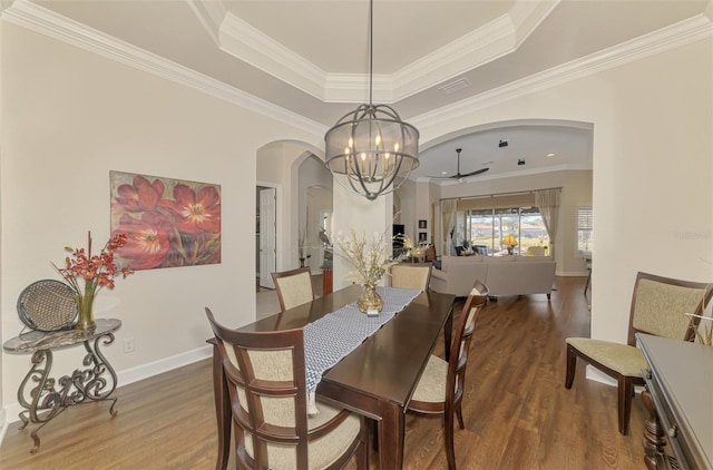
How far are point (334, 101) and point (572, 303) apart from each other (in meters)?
5.40

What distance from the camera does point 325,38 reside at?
253 centimetres

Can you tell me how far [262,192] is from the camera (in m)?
6.07

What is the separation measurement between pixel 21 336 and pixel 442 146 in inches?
247

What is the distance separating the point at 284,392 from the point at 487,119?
10.9ft

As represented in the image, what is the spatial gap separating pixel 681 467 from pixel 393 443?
0.86 m

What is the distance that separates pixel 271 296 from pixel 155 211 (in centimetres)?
336

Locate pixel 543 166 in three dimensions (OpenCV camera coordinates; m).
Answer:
(5.23, -1.92, 7.70)

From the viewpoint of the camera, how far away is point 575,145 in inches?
229

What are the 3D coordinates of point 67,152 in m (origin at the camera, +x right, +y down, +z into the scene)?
(-2.21, -0.64, 2.10)

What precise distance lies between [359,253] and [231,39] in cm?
219

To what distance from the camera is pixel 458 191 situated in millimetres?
9523

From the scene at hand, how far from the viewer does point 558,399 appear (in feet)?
7.28

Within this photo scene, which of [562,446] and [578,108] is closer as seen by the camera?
[562,446]

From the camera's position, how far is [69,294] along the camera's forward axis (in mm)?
2051

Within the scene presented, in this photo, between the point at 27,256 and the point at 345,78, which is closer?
the point at 27,256

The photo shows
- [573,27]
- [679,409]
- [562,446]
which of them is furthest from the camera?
[573,27]

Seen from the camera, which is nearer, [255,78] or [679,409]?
[679,409]

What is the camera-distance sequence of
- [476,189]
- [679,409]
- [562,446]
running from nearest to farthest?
[679,409]
[562,446]
[476,189]

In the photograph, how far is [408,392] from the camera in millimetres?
1062

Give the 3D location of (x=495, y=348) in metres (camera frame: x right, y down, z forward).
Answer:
(1.62, 1.32, 3.21)

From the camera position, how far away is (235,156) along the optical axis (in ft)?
10.2

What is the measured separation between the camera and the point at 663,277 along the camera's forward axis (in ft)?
6.82
